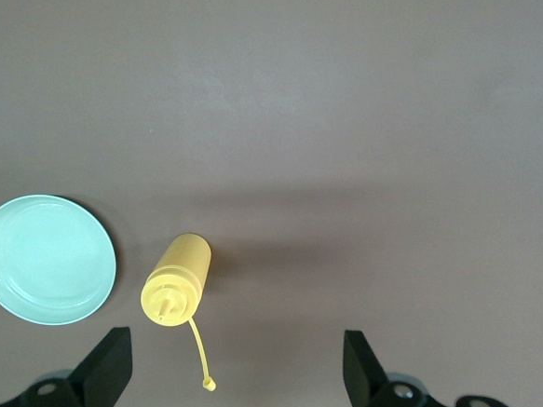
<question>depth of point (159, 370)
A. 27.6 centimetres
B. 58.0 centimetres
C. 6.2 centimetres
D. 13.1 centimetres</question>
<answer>B</answer>
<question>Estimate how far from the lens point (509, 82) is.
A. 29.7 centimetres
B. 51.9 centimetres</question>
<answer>B</answer>
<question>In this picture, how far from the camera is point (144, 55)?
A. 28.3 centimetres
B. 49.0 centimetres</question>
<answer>B</answer>
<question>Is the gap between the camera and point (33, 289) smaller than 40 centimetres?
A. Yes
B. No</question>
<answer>B</answer>
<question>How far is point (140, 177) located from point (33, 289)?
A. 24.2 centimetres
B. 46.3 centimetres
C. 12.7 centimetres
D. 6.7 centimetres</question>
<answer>A</answer>
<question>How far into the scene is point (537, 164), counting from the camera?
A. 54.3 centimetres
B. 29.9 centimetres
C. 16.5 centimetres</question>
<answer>A</answer>
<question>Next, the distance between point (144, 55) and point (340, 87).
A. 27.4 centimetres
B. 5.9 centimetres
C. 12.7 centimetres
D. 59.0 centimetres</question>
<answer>A</answer>
